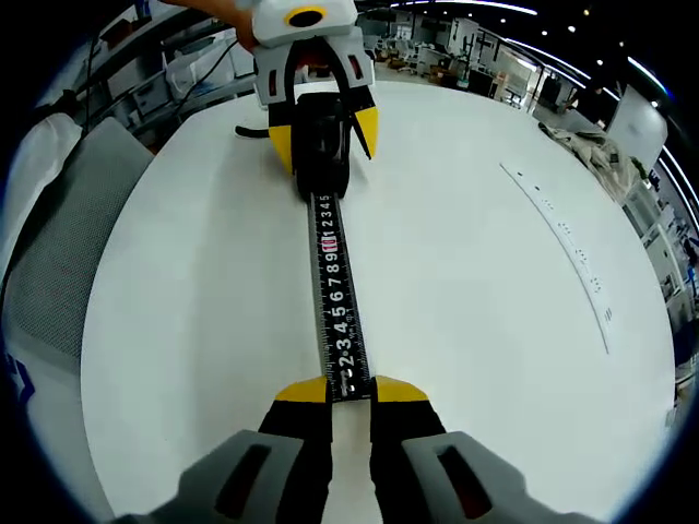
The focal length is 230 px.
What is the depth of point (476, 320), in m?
0.146
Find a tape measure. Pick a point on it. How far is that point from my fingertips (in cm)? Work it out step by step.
Where the fingertips would meet: pixel (360, 375), depth ≈ 12.5 cm
Tape measure: pixel (345, 362), depth ≈ 12.0 cm
Forward = object depth - fingertip depth = 12.0 - 12.5 = -0.5 cm
Right of the fingertips ≈ -0.9 cm
Down from the fingertips ≈ -1.0 cm
Straight-line distance = sqrt(forward^2 + right^2 + down^2) = sqrt((-0.5)^2 + (-0.9)^2 + (-1.0)^2) = 1.4 cm
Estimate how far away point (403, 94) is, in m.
0.401
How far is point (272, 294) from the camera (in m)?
0.152
